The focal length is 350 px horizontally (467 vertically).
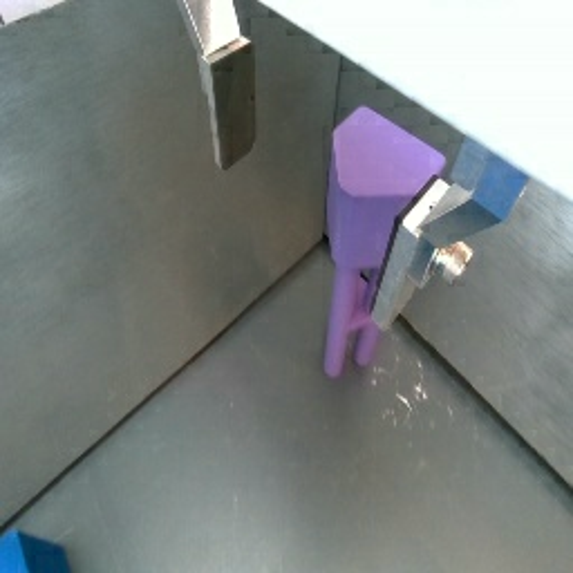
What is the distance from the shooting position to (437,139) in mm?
287

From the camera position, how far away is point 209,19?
12.8 cm

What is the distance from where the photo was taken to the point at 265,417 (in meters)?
0.270

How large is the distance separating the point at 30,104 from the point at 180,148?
9.7 centimetres

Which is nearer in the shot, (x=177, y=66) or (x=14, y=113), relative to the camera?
(x=14, y=113)

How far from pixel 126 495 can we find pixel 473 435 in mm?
255

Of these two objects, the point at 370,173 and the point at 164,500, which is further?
the point at 164,500

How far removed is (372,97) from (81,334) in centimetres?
28.5

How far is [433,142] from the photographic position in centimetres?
28.8

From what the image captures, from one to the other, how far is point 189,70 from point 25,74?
0.352 ft

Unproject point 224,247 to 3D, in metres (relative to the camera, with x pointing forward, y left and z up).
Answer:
(0.293, 0.046, 0.026)

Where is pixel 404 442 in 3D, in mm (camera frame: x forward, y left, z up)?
(259, -92, -85)

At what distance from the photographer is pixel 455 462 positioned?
0.825 feet

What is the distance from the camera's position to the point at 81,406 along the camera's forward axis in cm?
24.9

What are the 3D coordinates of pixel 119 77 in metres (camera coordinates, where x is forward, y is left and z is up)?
(0.249, 0.115, 0.114)

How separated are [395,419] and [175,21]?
0.283 meters

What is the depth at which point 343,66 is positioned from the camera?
338 millimetres

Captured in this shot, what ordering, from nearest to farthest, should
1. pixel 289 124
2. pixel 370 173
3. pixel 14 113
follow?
pixel 370 173 < pixel 14 113 < pixel 289 124

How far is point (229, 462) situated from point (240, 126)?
18.1 centimetres

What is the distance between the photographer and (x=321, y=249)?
1.133ft

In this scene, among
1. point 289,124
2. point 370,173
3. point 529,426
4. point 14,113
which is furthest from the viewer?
point 289,124

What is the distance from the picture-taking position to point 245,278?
30.3cm
